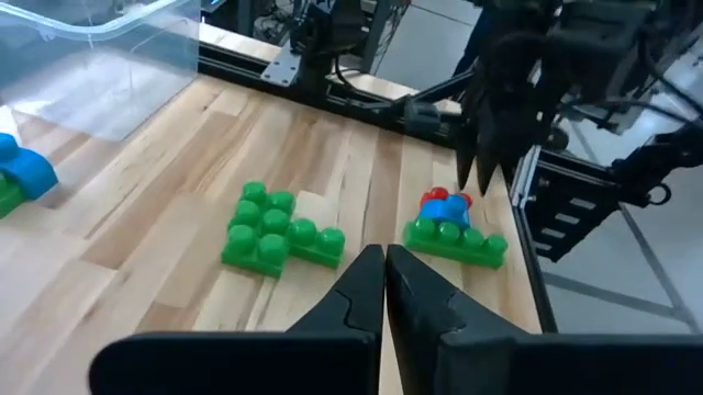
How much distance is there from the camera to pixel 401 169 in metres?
0.553

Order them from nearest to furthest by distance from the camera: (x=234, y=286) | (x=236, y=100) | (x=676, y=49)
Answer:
(x=234, y=286) < (x=236, y=100) < (x=676, y=49)

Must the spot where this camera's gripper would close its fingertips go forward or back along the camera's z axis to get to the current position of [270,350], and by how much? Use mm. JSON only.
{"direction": "back", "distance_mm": 75}

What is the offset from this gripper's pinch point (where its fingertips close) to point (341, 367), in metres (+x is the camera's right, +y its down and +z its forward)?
(-0.011, -0.003, -0.074)

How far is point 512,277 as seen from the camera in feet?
1.483

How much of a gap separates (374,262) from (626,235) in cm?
251.4

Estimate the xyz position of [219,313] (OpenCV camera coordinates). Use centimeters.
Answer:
(-12.5, 10.5, 33.0)

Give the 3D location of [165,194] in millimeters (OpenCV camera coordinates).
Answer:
(-217, -7, 407)

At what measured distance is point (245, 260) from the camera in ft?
1.171

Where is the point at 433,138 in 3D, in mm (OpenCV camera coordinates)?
(139, -109, 624)

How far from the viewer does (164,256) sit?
35.5 centimetres

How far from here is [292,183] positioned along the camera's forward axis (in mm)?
472

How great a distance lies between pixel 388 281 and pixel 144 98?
49.6 cm

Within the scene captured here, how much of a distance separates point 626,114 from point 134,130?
7.410 ft

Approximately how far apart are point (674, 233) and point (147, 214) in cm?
285.7

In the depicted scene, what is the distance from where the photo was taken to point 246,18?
1.571m

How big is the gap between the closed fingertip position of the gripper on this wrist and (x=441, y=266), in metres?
0.345

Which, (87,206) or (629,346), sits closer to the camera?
(629,346)

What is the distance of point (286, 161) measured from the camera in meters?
0.499

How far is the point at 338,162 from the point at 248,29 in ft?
4.527

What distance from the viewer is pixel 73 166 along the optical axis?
403 millimetres

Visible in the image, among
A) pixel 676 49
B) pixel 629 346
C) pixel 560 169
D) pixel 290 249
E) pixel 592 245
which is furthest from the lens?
pixel 592 245

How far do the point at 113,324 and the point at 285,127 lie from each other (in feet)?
1.145

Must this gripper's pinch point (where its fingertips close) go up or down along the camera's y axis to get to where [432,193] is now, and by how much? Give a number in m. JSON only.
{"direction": "up", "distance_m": 0.028}

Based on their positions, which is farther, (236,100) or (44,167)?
(236,100)

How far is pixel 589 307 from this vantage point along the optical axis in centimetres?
158.1

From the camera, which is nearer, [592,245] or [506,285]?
[506,285]
